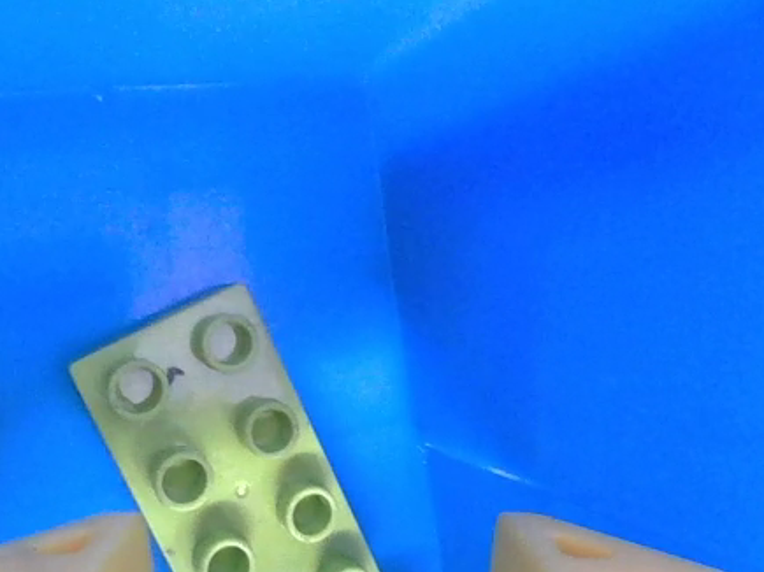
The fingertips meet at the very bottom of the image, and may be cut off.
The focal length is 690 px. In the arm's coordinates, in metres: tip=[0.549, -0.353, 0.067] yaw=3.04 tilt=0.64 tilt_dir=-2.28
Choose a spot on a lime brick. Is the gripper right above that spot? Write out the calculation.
Lime brick: pixel (232, 483)
Where the gripper would land: (267, 512)
Offset right in the image ≈ -0.007 m
Offset up in the image ≈ 0.005 m
Image right, in the arm's axes = (cos(yaw), sin(yaw)) = (cos(3.04), sin(3.04)) = (-0.995, 0.101)
Image up, in the arm's axes = (-sin(yaw), cos(yaw)) = (-0.101, -0.995)
Move = offset right × image right + offset up × image up = -0.007 × (-0.995, 0.101) + 0.005 × (-0.101, -0.995) = (0.006, -0.006) m
New position = tip + move = (0.549, -0.353) + (0.006, -0.006) = (0.555, -0.359) m
Length of the move = √(0.006² + (-0.006)²) = 0.008 m
Lined up (within 0.02 m)? 0.008 < 0.02, so yes
